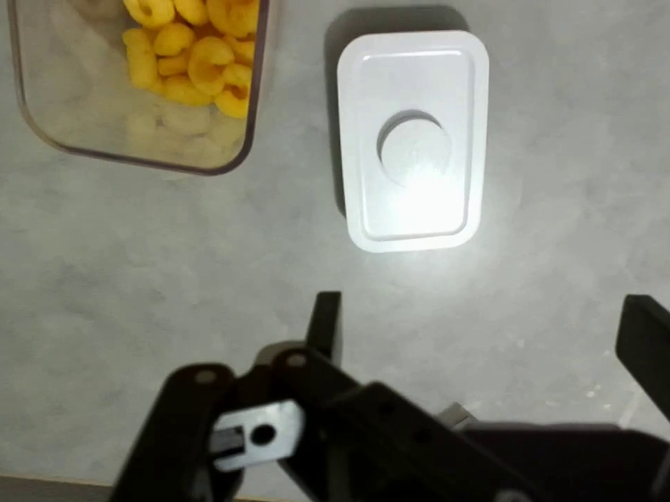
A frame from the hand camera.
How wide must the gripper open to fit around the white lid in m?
0.113

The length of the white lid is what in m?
0.170

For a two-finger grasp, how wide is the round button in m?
0.055

